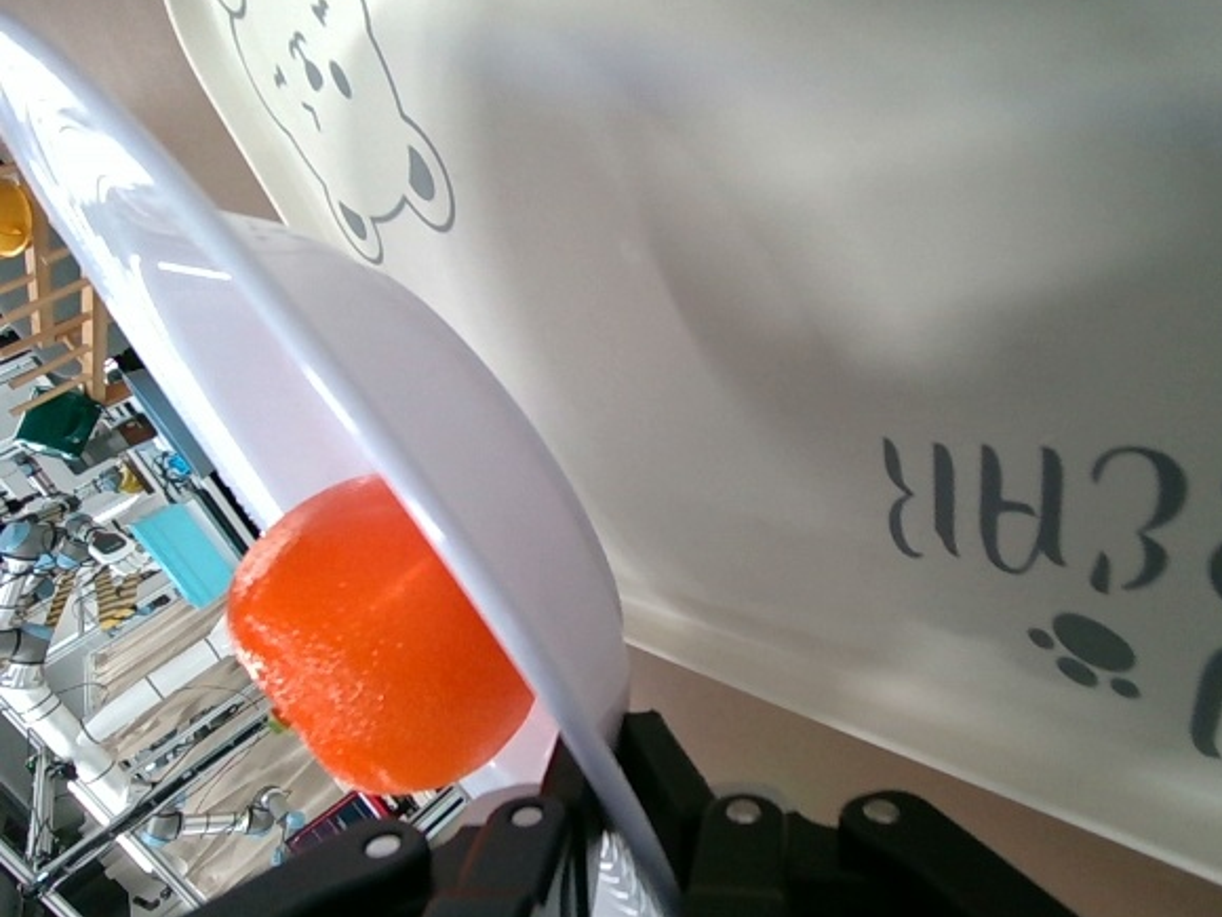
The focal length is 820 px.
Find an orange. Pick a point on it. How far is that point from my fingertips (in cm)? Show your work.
Where the fingertips would meet: at (625, 745), depth ~ 16.4 cm
Orange: at (363, 639), depth ~ 16.5 cm
Forward = object depth - fingertip depth = 16.5 - 16.4 = 0.1 cm
Right of the fingertips ~ -5.3 cm
Down from the fingertips ~ -2.1 cm
Straight-line distance = sqrt(forward**2 + right**2 + down**2) = sqrt(0.1**2 + (-5.3)**2 + (-2.1)**2) = 5.7 cm
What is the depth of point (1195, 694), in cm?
14.0
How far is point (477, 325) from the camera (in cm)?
26.9
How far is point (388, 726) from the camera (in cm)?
16.7
